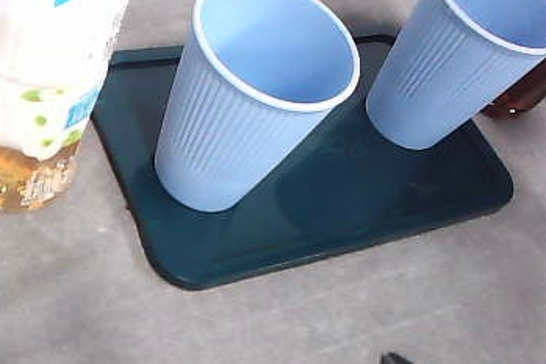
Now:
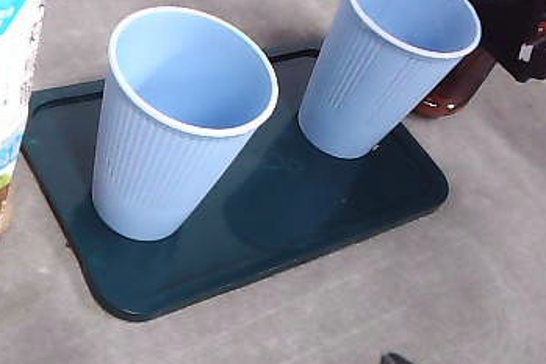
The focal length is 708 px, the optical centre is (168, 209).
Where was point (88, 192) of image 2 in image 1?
[151, 157]
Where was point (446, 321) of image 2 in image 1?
[499, 322]
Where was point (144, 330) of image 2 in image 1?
[196, 299]
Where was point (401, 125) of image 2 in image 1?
[470, 121]
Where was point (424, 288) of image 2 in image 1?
[480, 287]
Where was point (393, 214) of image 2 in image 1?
[454, 210]
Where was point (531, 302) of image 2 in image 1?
out of view
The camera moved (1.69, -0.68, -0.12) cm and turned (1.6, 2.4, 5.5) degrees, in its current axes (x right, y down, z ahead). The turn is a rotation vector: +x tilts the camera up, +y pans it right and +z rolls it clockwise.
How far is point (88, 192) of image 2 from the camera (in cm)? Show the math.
Match in image 1: (151, 157)
Lens distortion: small
Without the rotation = (151, 157) rotated by (-1.6, -2.4, -5.5) degrees = (117, 180)
Parallax in x = 117 - 88 = 29 px
Pixels from centre = 117 - 168 = -51 px
Depth = (focal length * move right - pixels from centre * move ahead) / parallax = (708 * 1.69 - (-51) * (-0.12)) / 29 = (1196.52 - 6.12) / 29 = 1190.4 / 29 = 41.0 cm
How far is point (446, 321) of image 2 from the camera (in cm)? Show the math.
Match in image 1: (499, 322)
Lens distortion: small
Without the rotation = (499, 322) rotated by (-1.6, -2.4, -5.5) degrees = (475, 310)
Parallax in x = 475 - 446 = 29 px
Pixels from centre = 475 - 168 = 307 px
Depth = (focal length * move right - pixels from centre * move ahead) / parallax = (708 * 1.69 - 307 * (-0.12)) / 29 = (1196.52 - (-36.84)) / 29 = 1233.36 / 29 = 42.5 cm
